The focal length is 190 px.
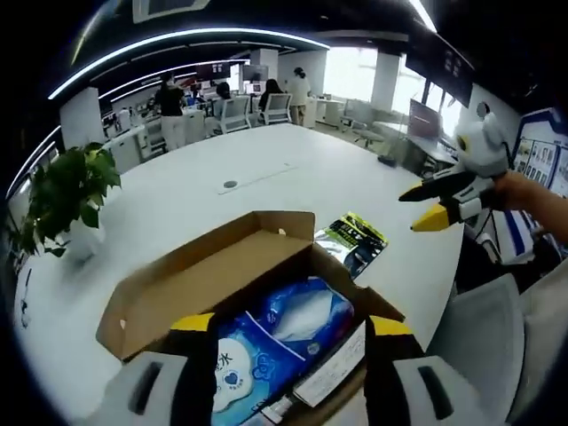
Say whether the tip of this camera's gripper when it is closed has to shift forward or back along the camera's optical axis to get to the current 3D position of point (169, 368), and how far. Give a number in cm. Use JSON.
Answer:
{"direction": "back", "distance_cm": 7.9}

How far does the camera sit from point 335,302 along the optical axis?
217mm

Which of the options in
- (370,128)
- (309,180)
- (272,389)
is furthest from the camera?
(370,128)

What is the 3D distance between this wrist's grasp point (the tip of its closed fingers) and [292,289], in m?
0.102

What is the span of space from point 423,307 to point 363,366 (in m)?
0.196

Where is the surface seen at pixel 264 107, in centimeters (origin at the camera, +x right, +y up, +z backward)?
(-43.6, 188.8, -237.9)

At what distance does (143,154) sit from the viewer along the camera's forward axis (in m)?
2.106

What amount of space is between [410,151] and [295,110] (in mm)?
2749

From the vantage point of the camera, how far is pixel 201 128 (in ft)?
7.493

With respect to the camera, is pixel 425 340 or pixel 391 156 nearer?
pixel 425 340

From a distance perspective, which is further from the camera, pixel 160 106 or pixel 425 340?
pixel 160 106

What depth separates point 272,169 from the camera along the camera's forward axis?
1.908 feet

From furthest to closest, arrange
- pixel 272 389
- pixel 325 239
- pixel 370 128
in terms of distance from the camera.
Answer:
pixel 370 128, pixel 325 239, pixel 272 389

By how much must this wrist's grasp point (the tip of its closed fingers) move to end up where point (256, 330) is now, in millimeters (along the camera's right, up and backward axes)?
(-38, -63, -67)

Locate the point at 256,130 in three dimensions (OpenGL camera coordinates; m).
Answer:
(-0.205, 0.578, -0.950)

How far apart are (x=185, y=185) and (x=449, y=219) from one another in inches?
25.17

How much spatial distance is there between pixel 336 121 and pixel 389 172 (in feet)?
13.216

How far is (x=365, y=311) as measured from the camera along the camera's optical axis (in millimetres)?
208

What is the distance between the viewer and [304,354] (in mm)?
174

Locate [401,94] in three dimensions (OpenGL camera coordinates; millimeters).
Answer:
(2425, 3054, -2787)

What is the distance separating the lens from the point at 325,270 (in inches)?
9.45

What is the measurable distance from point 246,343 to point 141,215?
46.6 cm

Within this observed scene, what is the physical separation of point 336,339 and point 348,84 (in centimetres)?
514.2

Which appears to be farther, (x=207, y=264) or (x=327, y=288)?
(x=207, y=264)

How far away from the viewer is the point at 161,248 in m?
0.326

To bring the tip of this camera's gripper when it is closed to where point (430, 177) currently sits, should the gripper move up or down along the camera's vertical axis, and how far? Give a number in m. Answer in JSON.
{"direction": "up", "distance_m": 0.133}

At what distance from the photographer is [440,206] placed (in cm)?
16.1
